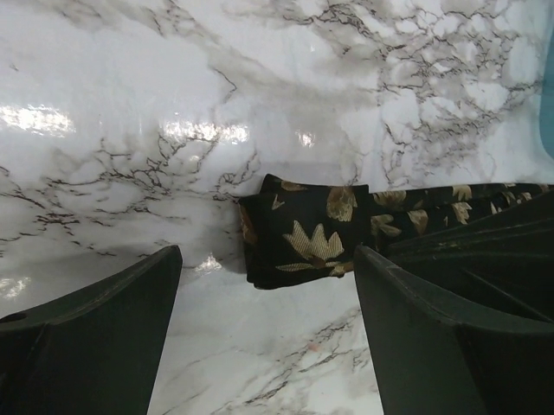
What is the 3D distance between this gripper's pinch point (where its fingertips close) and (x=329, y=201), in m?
0.044

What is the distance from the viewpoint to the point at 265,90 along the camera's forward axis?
0.186 metres

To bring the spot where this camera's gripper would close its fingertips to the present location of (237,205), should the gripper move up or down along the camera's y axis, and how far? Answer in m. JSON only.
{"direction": "up", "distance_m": 0.022}

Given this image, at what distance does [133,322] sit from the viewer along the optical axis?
10.4 cm

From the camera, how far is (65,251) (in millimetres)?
144

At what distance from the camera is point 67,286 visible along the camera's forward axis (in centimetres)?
14.7

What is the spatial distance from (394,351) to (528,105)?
1.225ft

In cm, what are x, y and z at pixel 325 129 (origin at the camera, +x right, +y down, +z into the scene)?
(2.9, -5.1, 21.2)

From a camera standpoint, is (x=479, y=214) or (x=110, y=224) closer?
(x=110, y=224)

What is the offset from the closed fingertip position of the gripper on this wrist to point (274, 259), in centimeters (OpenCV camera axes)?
(0.4, 0.4, 0.9)

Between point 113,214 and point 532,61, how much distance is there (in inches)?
16.42

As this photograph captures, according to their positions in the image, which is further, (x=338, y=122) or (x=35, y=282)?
(x=338, y=122)

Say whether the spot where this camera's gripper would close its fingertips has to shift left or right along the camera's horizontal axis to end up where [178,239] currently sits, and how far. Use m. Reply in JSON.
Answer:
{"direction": "left", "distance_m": 0.044}

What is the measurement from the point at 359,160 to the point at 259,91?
0.086 metres

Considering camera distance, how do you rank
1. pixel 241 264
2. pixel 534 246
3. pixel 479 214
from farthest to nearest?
pixel 479 214 → pixel 241 264 → pixel 534 246

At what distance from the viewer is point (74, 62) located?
0.138m

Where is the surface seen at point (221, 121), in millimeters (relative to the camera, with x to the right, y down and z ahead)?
(-30, -47, 175)

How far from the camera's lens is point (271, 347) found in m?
0.211

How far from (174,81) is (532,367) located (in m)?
0.164

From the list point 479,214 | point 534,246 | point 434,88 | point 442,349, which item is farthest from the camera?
point 479,214

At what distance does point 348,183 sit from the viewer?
22.8 centimetres

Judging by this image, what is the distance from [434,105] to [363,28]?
91 mm

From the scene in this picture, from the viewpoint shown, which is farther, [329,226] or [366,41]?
[366,41]

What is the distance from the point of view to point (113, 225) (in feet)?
0.503

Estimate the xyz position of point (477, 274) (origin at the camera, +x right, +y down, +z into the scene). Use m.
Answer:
(0.090, 0.029, 0.153)

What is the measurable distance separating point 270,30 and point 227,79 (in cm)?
3.9

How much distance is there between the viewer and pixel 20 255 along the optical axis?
0.136m
